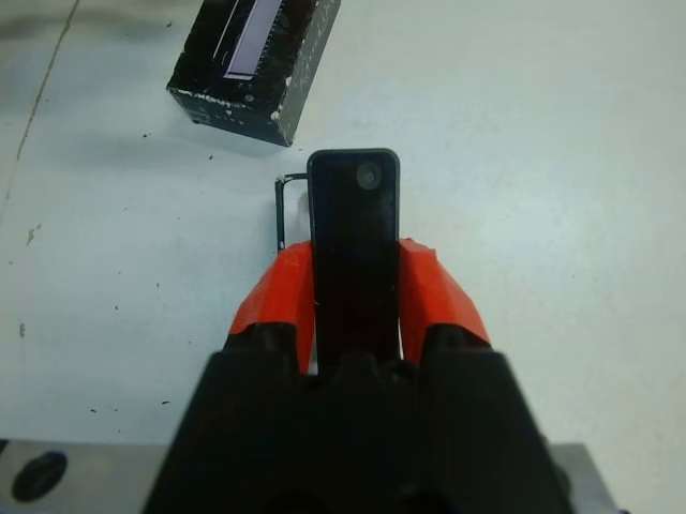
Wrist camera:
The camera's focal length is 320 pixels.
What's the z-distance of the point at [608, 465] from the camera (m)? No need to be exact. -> Looks like 0.14 m.
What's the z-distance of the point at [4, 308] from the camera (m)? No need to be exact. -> Looks like 0.16 m.
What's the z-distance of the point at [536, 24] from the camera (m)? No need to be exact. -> Looks like 0.17 m.
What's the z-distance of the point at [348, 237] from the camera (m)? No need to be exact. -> Looks like 0.11 m.
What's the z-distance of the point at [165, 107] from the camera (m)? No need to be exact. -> Looks like 0.17 m.
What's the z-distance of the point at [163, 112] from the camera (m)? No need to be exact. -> Looks like 0.17 m.
